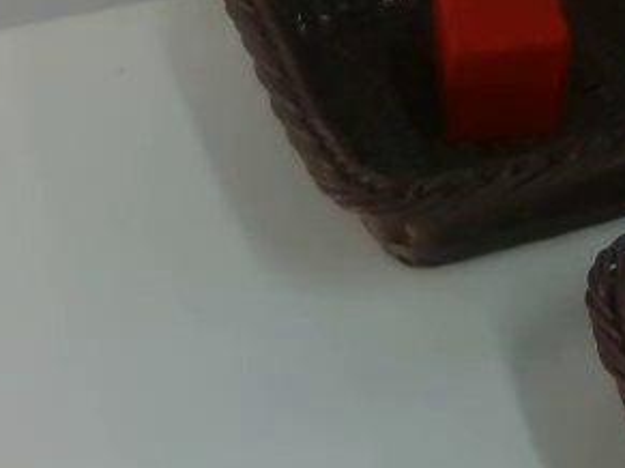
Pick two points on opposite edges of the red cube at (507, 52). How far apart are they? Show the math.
Physical size ~ 5.2 cm
Opposite edges: (440, 57), (568, 48)
Size in pixels = sqrt((568 - 440)**2 + (57 - 48)**2) = 128 px
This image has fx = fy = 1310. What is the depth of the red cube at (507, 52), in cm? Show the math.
Depth = focal length * physical size / size in pixels = 1310 * 5.2 / 128 = 53.2 cm
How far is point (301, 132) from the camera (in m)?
0.50
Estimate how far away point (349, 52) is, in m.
0.60
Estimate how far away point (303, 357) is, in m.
0.53
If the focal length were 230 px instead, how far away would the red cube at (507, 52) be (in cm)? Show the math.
Depth = focal length * physical size / size in pixels = 230 * 5.2 / 128 = 9.3 cm
